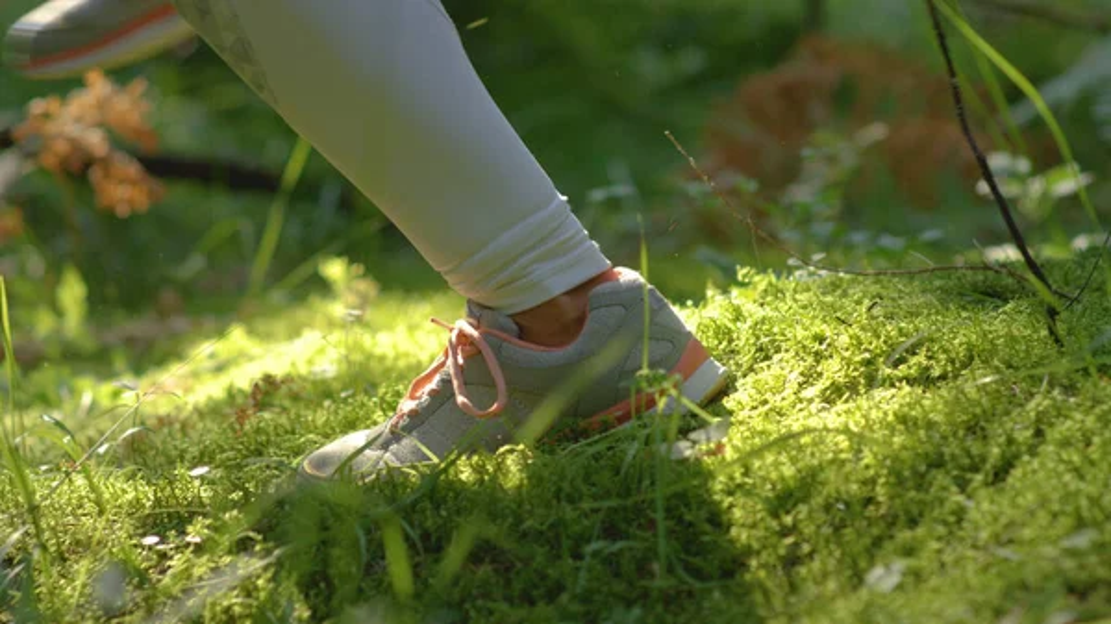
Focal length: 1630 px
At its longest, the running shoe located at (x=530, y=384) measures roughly two hundred thirty millimetres.
